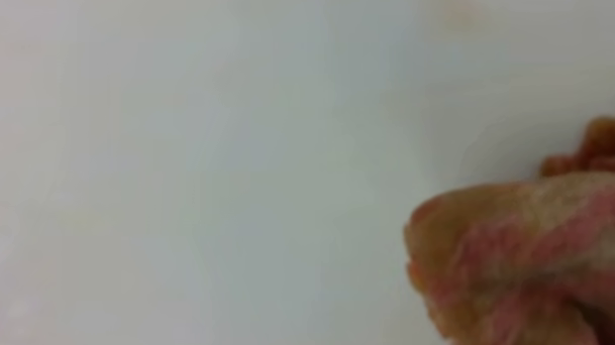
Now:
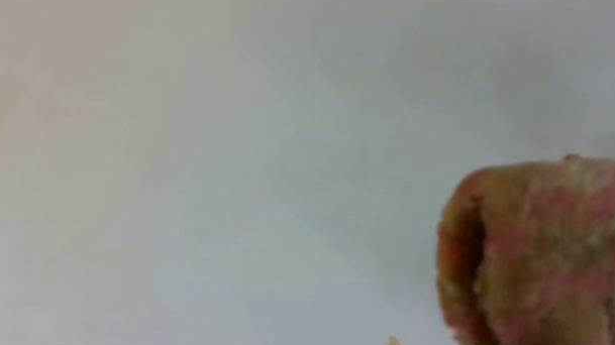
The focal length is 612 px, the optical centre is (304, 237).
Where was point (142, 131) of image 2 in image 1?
out of view
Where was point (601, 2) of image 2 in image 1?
out of view
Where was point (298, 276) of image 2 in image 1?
out of view
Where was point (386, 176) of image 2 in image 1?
out of view
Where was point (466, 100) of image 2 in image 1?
out of view
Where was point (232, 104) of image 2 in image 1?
out of view
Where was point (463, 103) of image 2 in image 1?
out of view
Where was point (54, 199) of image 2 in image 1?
out of view
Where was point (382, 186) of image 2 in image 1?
out of view
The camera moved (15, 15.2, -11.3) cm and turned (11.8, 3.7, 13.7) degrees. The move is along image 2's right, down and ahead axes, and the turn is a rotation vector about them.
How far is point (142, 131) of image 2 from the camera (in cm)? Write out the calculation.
In image 1: out of view, so can't triangulate
Estimated depth ≈ 22.2 cm
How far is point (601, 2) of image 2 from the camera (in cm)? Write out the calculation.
In image 1: out of view, so can't triangulate
Estimated depth ≈ 21.5 cm
